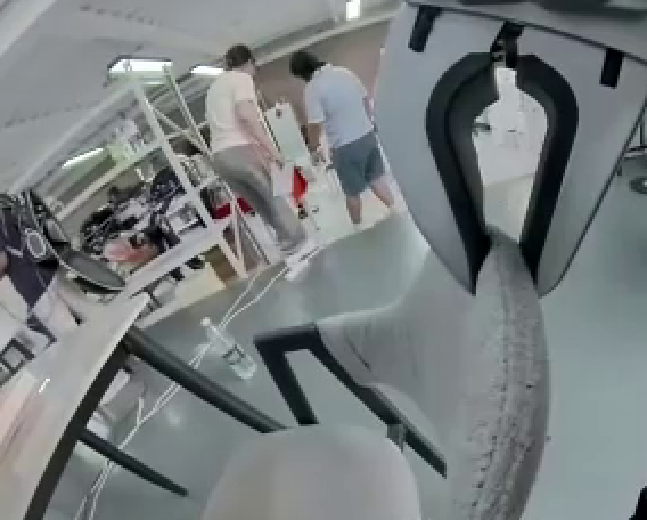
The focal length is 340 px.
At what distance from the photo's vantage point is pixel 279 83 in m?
6.70

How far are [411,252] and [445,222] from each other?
1906 millimetres

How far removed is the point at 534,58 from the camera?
10.3 centimetres

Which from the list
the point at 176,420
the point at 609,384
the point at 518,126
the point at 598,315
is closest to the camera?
the point at 609,384

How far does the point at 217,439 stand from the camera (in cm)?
141.2

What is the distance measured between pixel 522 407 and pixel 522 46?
0.12 metres

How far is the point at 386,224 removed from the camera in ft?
8.21

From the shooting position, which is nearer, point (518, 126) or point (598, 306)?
point (598, 306)

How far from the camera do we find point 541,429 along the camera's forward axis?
2.98 inches

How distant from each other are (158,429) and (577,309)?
6.808 feet

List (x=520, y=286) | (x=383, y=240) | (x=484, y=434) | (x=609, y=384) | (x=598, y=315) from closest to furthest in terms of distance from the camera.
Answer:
(x=484, y=434)
(x=520, y=286)
(x=609, y=384)
(x=598, y=315)
(x=383, y=240)

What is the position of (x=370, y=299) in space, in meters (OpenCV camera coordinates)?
(0.226, 0.195, 1.737)

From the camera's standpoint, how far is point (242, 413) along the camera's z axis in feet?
2.60

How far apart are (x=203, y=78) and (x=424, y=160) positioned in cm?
709.2

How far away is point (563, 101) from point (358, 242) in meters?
2.32

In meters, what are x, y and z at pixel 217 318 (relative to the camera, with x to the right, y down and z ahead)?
(-0.737, 0.375, 2.481)

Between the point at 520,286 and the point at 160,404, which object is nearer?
the point at 520,286

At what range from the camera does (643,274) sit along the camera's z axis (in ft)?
3.27

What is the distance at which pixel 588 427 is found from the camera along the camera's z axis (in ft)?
2.18

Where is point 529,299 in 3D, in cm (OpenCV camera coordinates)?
(7.1, 1.1, 10.6)

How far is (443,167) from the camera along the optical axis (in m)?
0.13

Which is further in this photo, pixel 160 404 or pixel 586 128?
pixel 160 404

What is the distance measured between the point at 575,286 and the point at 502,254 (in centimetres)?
138.0
